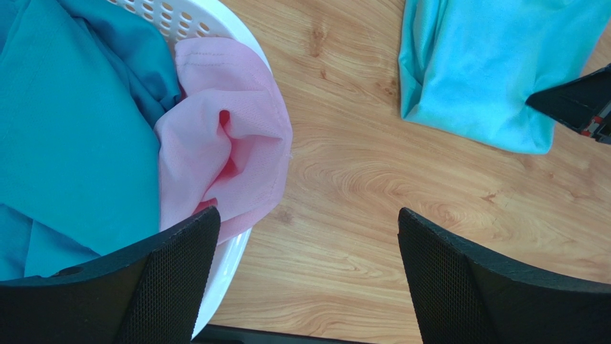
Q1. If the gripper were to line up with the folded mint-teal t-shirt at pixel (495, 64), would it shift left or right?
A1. Right

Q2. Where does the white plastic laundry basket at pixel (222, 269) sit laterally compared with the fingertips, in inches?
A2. 2.2 in left

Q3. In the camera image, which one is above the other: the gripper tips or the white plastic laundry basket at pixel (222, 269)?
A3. The gripper tips

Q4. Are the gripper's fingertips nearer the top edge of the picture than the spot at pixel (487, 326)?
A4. Yes

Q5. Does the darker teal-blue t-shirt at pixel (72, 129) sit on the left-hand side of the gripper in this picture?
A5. Yes

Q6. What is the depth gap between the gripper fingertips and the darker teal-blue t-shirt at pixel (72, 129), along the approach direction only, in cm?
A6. 4.8 cm

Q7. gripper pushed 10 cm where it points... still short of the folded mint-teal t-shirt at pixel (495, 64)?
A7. Yes

